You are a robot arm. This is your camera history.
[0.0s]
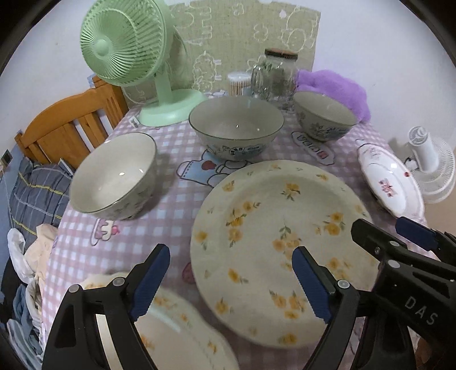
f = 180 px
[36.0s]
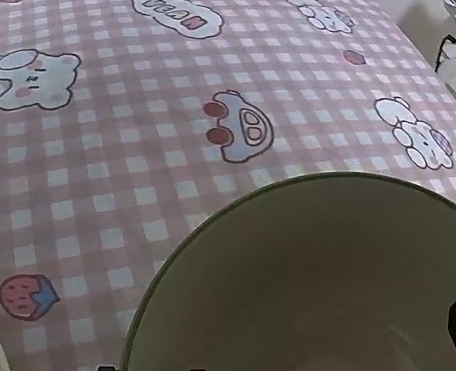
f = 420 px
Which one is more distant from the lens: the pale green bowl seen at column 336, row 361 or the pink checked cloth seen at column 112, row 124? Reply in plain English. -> Farther: the pink checked cloth
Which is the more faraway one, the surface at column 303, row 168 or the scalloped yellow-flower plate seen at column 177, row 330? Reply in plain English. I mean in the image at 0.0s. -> The surface at column 303, row 168 is the more distant one.
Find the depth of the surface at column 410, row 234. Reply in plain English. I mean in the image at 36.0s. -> It's about 12.7 centimeters away.
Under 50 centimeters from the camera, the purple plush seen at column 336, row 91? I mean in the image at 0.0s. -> yes
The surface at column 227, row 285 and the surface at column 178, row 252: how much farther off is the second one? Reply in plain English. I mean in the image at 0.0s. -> Around 4.8 centimeters deeper.
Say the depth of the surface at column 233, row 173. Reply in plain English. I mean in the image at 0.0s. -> Roughly 19.9 centimeters.
